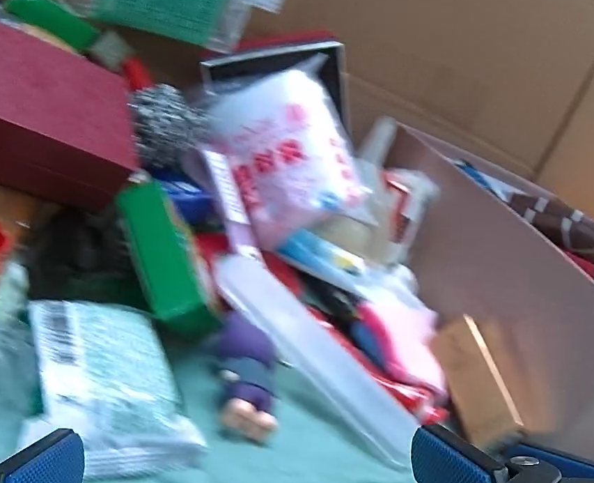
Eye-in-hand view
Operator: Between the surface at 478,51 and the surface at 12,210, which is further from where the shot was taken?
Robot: the surface at 478,51
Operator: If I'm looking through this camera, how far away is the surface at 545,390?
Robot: ~0.273 m
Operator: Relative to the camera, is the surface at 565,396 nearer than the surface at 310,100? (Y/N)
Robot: Y
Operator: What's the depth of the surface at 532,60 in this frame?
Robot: ~0.479 m
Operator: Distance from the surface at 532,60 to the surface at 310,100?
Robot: ~0.299 m
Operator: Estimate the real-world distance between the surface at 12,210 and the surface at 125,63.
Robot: ~0.161 m
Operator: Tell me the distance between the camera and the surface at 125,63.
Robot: ~0.313 m
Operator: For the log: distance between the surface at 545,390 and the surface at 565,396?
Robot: ~0.015 m
